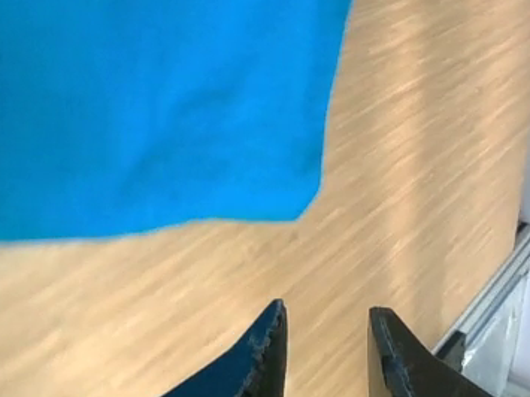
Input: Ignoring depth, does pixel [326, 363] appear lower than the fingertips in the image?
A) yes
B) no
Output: A) yes
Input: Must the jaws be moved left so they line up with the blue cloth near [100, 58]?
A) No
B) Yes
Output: B) Yes
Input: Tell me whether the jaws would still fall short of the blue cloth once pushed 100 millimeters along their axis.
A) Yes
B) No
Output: B) No
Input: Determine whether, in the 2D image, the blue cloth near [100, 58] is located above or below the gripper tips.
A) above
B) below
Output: A) above
